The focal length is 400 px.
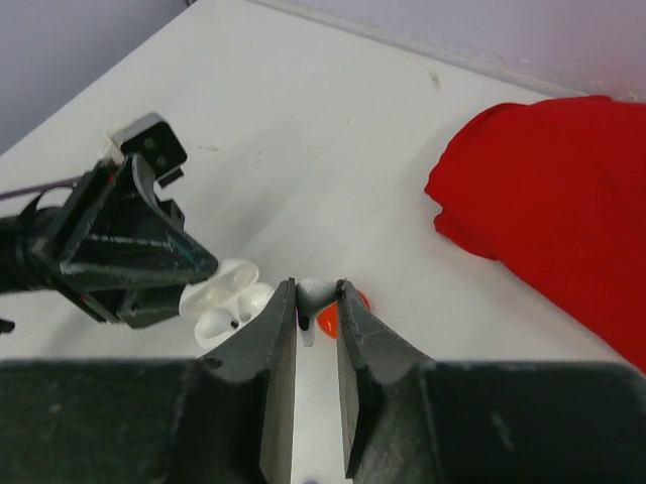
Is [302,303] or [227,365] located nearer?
[227,365]

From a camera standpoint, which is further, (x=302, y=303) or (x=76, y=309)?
(x=76, y=309)

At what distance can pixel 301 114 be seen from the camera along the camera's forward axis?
0.50 metres

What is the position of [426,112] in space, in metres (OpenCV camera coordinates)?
(0.124, -0.157, 0.472)

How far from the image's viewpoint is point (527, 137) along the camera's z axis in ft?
1.17

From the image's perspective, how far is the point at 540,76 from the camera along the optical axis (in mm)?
453

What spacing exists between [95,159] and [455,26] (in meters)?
0.48

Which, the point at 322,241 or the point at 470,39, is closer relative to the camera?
the point at 322,241

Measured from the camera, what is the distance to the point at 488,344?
13.21 inches

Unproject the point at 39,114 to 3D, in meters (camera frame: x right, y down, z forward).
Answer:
(-0.437, -0.199, 0.602)

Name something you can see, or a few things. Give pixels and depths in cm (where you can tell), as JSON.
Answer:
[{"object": "red round case", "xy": [329, 322]}, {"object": "white earbud", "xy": [316, 291], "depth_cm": 13.7}]

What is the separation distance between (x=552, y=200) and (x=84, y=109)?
610mm

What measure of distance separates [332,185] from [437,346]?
203 mm

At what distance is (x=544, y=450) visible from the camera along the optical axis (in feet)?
0.10

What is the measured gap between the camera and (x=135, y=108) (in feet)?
1.81

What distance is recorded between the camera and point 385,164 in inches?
17.44

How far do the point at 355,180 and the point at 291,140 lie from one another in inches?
4.06

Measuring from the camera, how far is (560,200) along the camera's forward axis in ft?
1.04
